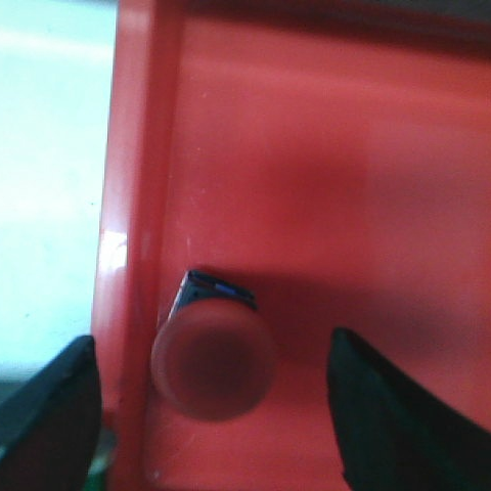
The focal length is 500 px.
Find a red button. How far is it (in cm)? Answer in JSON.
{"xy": [214, 366], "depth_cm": 14.4}
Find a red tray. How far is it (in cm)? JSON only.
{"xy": [380, 184], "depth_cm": 22.3}
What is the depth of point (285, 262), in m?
0.22
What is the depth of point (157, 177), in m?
0.20
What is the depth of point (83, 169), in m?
0.21
